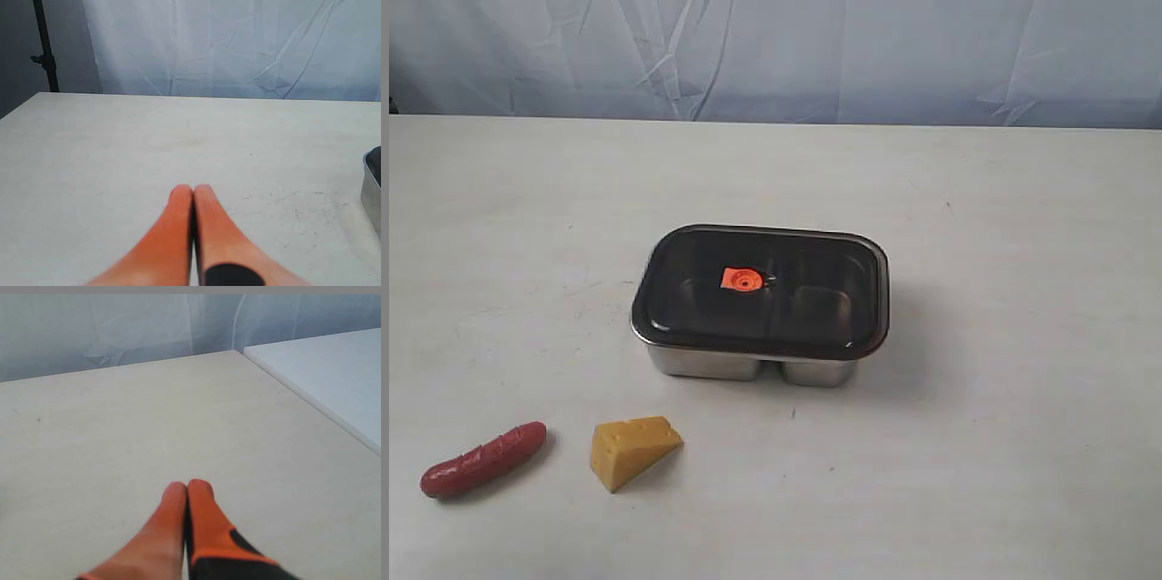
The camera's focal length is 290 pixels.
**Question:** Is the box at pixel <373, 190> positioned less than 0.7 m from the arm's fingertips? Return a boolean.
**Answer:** True

